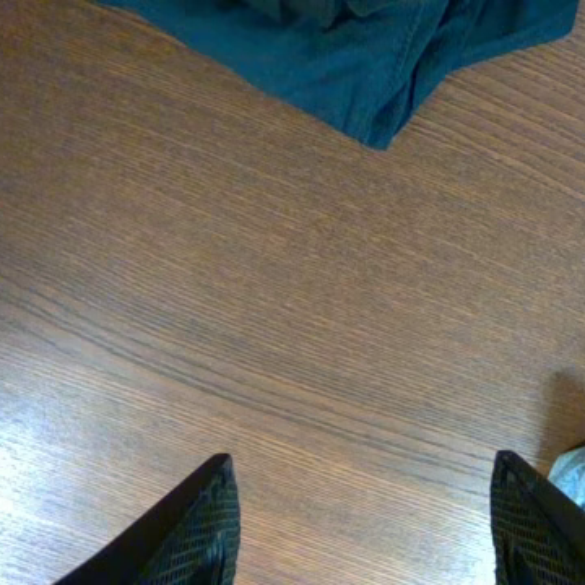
left/right shift for the fabric at (x=351, y=57) (centimeters; use signs: + is right)	-0.7
the fabric at (x=351, y=57) along-axis offset from the jaw tips (centimeters)	16.5
